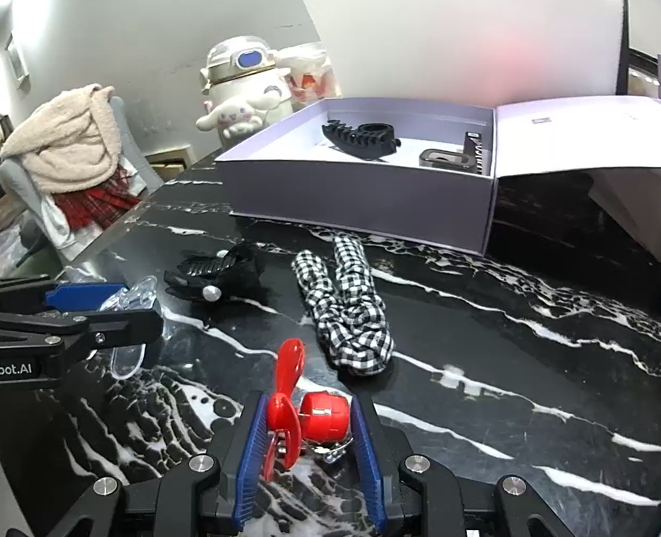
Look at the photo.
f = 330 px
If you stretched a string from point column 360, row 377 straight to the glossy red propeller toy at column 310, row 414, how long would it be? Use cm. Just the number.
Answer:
5.5
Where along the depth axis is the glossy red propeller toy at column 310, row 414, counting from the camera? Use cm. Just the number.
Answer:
10.1
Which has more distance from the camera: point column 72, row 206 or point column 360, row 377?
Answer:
point column 72, row 206
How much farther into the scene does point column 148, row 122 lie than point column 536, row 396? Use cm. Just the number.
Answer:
80.4
